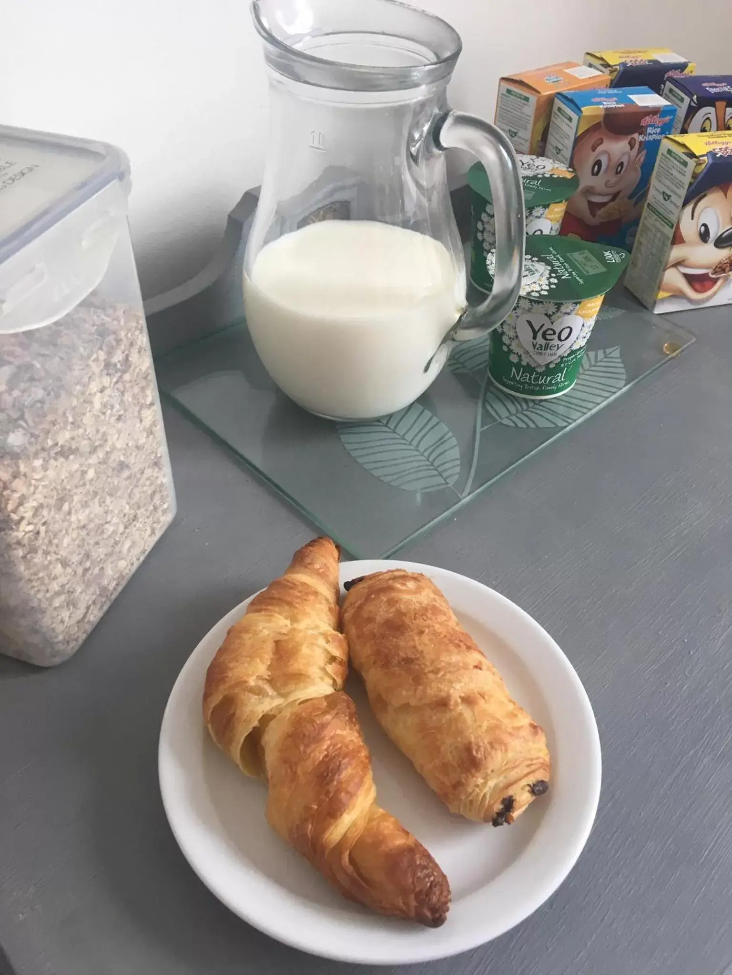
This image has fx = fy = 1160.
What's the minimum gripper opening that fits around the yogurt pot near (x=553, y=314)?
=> 6.4 cm.
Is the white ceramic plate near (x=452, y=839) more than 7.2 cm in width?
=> Yes.
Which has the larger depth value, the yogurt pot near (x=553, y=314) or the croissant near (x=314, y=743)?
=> The yogurt pot.
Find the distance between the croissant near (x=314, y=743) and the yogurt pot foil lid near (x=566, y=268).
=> 31.5 cm.
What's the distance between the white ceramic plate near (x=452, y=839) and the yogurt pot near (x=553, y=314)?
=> 28.7 cm.
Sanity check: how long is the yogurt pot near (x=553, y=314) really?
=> 9.3 cm.
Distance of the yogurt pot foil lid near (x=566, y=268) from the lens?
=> 63.8 cm.
